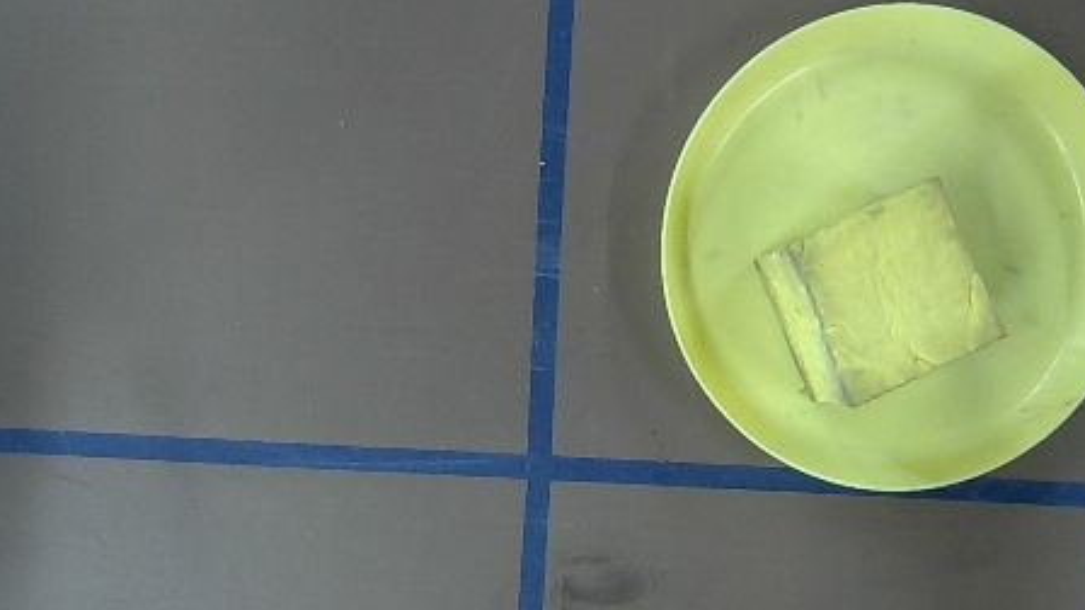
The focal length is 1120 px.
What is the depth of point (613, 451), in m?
0.455
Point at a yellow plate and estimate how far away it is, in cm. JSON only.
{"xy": [875, 100], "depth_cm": 44.3}
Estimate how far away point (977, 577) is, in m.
0.464
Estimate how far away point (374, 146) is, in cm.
44.2
